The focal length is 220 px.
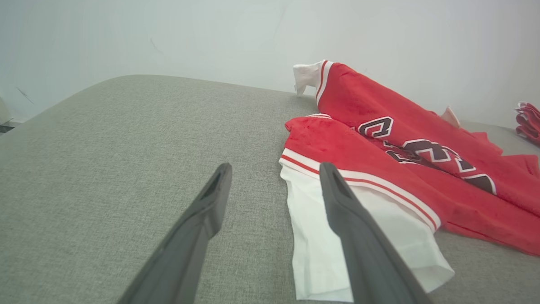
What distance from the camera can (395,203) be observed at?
7.18 inches

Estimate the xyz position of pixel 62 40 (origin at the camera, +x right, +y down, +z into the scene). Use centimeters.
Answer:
(-54.0, -29.0, 55.9)

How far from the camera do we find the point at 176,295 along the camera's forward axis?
57mm

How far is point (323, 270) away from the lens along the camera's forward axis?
0.155 m

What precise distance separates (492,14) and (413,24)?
7.47 inches

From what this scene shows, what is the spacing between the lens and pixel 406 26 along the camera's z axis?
0.516m

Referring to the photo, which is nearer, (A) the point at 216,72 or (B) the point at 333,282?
(B) the point at 333,282

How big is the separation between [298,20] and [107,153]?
48.9 cm

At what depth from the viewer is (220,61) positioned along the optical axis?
1.886 ft

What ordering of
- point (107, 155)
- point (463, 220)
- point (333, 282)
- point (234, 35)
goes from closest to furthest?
point (333, 282), point (463, 220), point (107, 155), point (234, 35)

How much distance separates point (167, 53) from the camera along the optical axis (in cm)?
57.0

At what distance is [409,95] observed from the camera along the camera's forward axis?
0.600 meters

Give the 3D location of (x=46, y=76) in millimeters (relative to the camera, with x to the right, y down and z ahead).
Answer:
(-634, -216, 606)

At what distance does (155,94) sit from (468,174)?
436 mm

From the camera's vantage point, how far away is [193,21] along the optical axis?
53.1 centimetres

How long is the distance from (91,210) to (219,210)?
6.29 inches

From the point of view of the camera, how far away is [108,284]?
139mm

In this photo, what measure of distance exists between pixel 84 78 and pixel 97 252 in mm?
663

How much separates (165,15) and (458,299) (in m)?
0.698

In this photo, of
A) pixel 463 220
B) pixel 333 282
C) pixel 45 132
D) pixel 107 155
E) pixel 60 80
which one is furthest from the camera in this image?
pixel 60 80

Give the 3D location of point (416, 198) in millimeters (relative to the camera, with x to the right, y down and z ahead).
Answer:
(130, 42, 186)

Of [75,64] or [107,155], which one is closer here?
[107,155]

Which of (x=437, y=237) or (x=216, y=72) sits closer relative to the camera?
(x=437, y=237)
